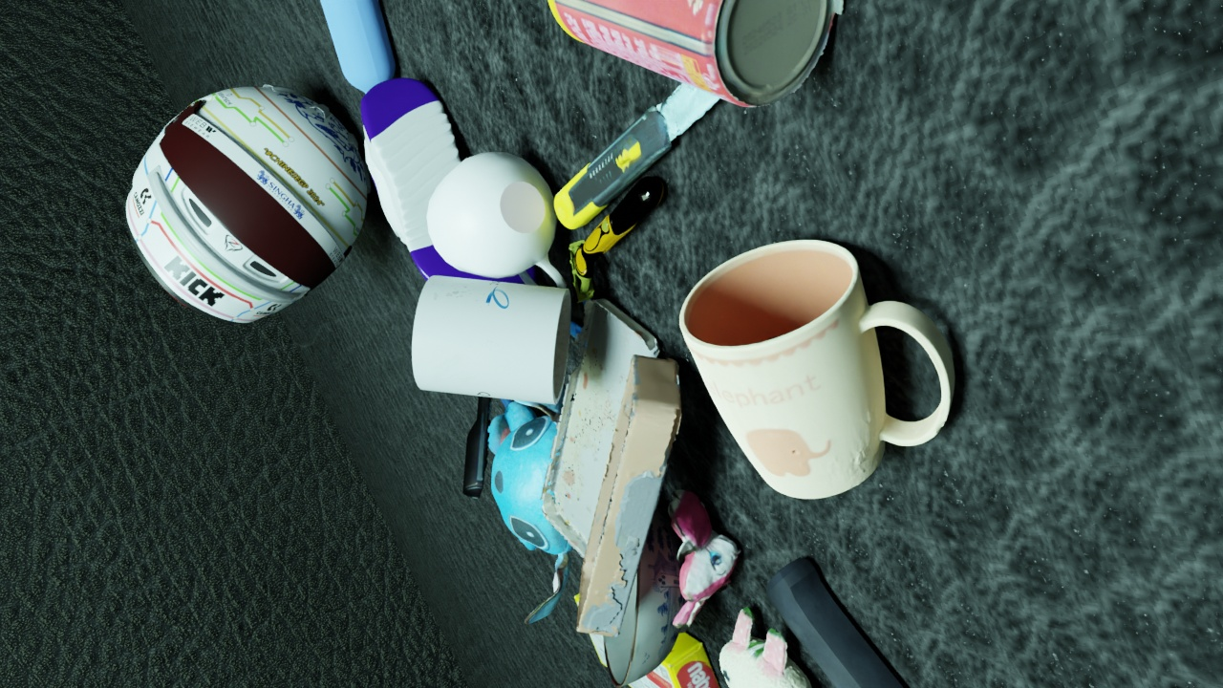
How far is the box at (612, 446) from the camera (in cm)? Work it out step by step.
Endpoints: (648, 331), (578, 631)
Physical span ≈ 22.5 cm
Span in pixels = sqrt((648 - 578)^2 + (631 - 331)^2) = 308 px
Focal length ≈ 880 px
Depth = focal length * physical span / span in pixels = 880 * 22.5 / 308 = 64.3 cm
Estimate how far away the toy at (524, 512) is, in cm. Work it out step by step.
Endpoints: (515, 402), (539, 620)
Physical span ≈ 21.0 cm
Span in pixels = sqrt((539 - 515)^2 + (620 - 402)^2) = 219 px
Depth = focal length * physical span / span in pixels = 880 * 21.0 / 219 = 84.4 cm
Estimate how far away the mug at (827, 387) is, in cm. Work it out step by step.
Endpoints: (732, 257), (869, 477)
Physical span ≈ 12.0 cm
Span in pixels = sqrt((869 - 732)^2 + (477 - 257)^2) = 259 px
Depth = focal length * physical span / span in pixels = 880 * 12.0 / 259 = 40.8 cm
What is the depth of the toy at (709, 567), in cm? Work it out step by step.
Endpoints: (686, 490), (688, 625)
Physical span ≈ 9.9 cm
Span in pixels = sqrt((688 - 686)^2 + (625 - 490)^2) = 135 px
Depth = focal length * physical span / span in pixels = 880 * 9.9 / 135 = 64.5 cm
